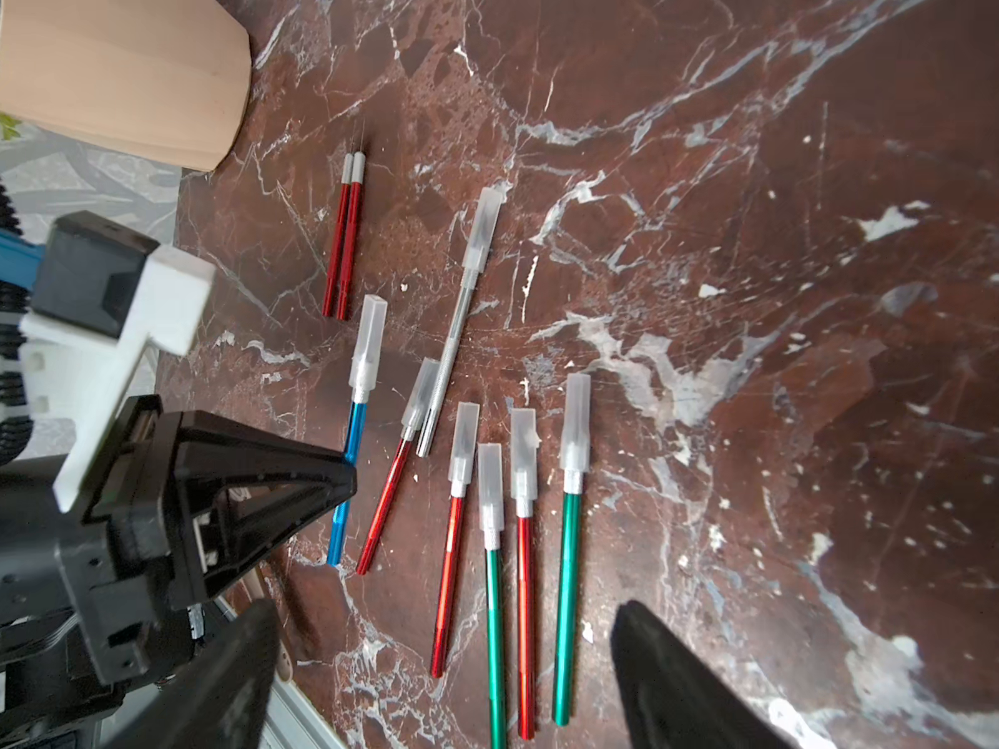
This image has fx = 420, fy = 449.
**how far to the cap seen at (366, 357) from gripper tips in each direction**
Shift 36 mm left, 8 mm up and 115 mm forward.

